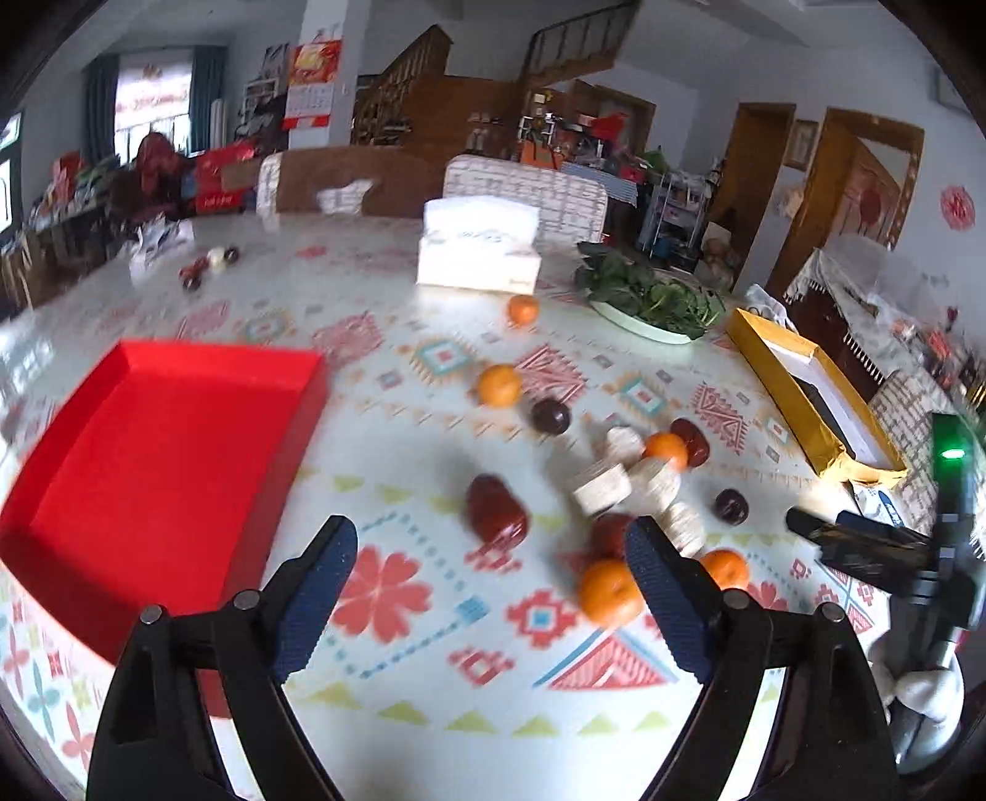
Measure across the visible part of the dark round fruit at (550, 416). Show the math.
Real size: about 2.7 cm
Edge pixels: (532, 416), (570, 416)
Size in the image = 570 - 532 = 38 px
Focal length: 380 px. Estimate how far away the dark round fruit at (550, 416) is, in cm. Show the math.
Distance from the camera = focal length * real size / size in the image = 380 * 2.7 / 38 = 27.0 cm
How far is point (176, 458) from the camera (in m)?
0.19
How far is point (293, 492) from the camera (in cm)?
20.1
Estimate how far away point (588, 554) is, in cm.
20.6
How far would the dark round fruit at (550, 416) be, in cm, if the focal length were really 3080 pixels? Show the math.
Distance from the camera = focal length * real size / size in the image = 3080 * 2.7 / 38 = 218.8 cm
